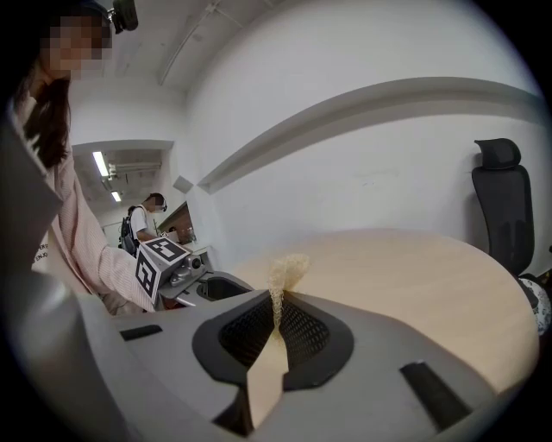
does the point at column 353, row 125 sit further than 1100 millimetres away from the lens
nope
Between the point at column 339, row 149 and the point at column 259, row 129, which is nearer the lens? Answer in a sentence.
The point at column 339, row 149 is closest.
When you look at this picture and think about how far things are from the camera, which would you say is nearer, the point at column 310, row 321 or the point at column 247, row 256? Answer in a sentence.
The point at column 310, row 321 is closer.
What is the Euclidean distance between the point at column 284, row 280 and the point at column 194, row 122 (mm)? Tell me briefly.
About 1941 millimetres.
Could you check if the point at column 194, row 122 is closer to the camera than 600 millimetres?
nope
